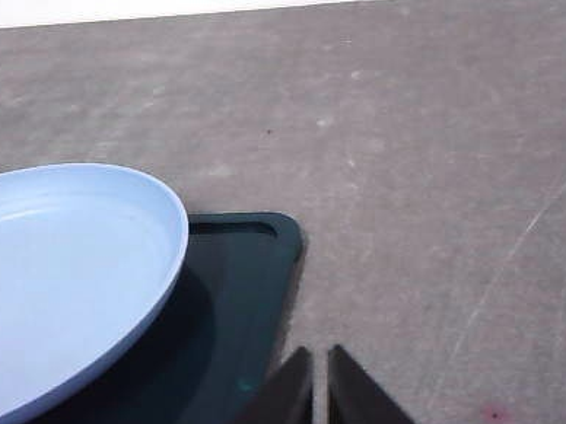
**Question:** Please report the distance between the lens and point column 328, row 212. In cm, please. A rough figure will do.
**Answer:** I'd estimate 37 centimetres.

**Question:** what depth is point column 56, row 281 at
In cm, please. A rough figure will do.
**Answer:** It's 34 centimetres away.

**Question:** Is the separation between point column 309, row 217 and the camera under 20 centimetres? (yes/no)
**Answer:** no

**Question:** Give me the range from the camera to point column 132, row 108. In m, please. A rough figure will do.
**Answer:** 0.54 metres.

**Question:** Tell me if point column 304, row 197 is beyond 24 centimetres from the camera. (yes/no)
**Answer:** yes

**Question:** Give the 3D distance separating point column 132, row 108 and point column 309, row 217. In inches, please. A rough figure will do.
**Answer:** roughly 9 inches

